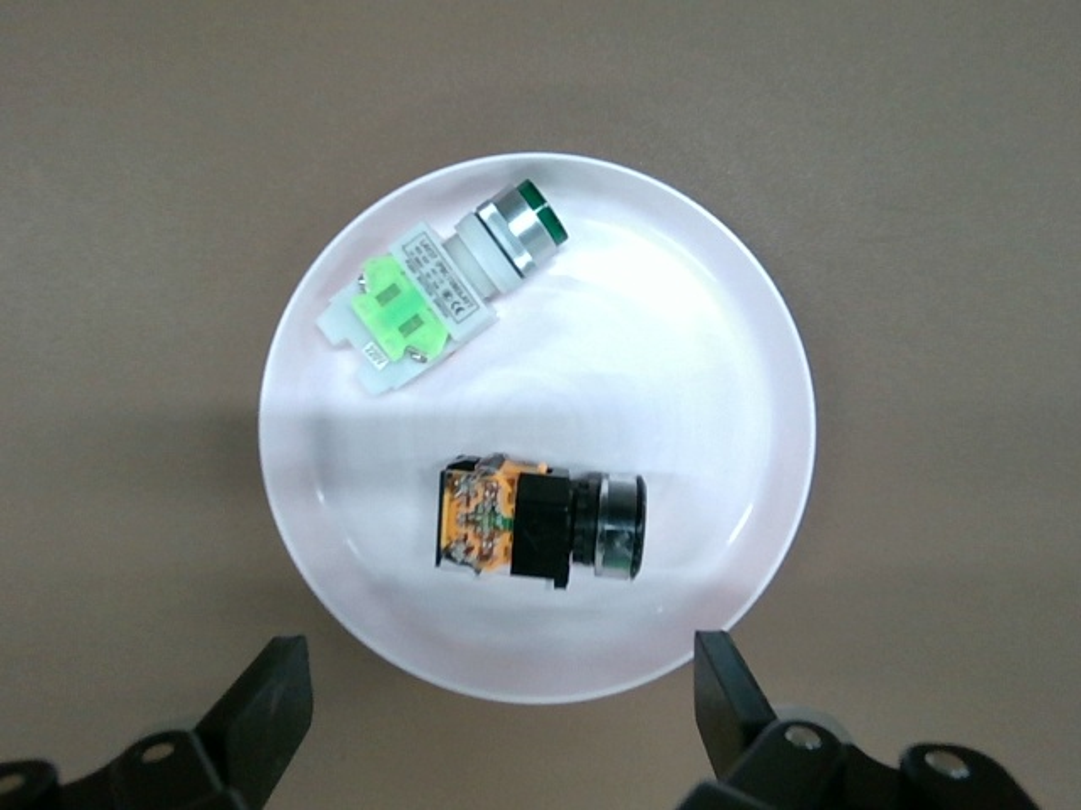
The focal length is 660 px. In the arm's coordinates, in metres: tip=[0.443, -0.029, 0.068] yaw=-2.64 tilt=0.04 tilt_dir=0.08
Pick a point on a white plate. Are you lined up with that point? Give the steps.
White plate: at (647, 358)
Going straight down, the gripper lands at: (514, 579)
Gap right in the picture ≈ 0.046 m
Gap up in the picture ≈ 0.069 m
Picture right, in the arm's axes = (cos(yaw), sin(yaw)) = (cos(-2.64), sin(-2.64)) = (-0.877, -0.481)
Picture up, in the arm's axes = (-sin(yaw), cos(yaw)) = (0.481, -0.877)
Move = gap right * picture right + gap up * picture up = 0.046 * (-0.877, -0.481) + 0.069 * (0.481, -0.877) = (-0.007, -0.083) m
New position = tip + move = (0.443, -0.029) + (-0.007, -0.083) = (0.436, -0.112) m
Length of the move = sqrt((-0.007)^2 + (-0.083)^2) = 0.083 m
Lined up (within 0.02 m)? 0.083 >= 0.02, so no
